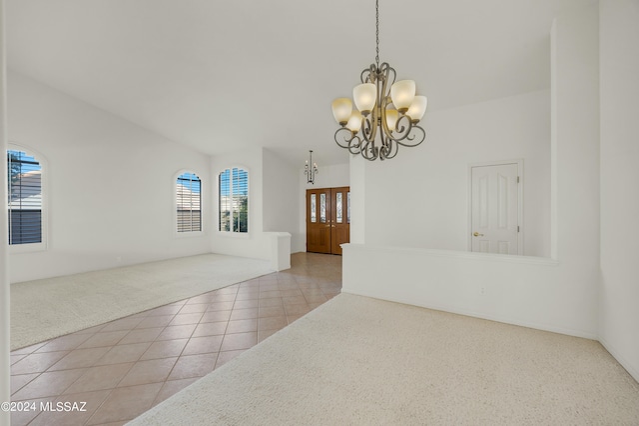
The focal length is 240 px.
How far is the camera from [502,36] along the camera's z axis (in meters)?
2.76

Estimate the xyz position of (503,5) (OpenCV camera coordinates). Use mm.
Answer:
(1841, -2070, 2441)

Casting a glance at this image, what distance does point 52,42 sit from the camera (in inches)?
143

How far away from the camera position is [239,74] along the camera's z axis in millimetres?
3840

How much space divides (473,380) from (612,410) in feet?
2.59

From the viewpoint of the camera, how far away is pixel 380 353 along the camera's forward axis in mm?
2230

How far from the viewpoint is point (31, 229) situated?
4555mm

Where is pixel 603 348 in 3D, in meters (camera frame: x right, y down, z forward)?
(2.70, 1.29, 2.32)

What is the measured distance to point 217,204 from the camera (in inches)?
290

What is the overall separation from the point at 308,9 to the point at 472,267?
3.55 metres

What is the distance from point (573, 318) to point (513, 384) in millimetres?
1427

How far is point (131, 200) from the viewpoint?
5.81 metres

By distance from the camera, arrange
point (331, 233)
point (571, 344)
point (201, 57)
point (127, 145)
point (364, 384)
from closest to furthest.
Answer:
point (364, 384)
point (571, 344)
point (201, 57)
point (127, 145)
point (331, 233)

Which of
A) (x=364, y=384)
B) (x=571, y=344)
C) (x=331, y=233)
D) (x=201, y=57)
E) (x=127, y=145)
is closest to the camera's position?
(x=364, y=384)

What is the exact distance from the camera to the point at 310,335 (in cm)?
256

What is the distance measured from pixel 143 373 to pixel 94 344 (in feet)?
3.00

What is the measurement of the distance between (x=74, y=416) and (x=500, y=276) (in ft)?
13.1

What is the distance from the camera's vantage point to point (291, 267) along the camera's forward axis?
5.75 metres

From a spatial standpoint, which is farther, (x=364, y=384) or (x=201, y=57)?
(x=201, y=57)

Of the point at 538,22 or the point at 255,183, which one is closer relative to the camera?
the point at 538,22

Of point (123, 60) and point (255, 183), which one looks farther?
point (255, 183)

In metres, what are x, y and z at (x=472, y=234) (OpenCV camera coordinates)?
(2.50, 0.35, 3.99)

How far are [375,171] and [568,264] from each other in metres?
3.02
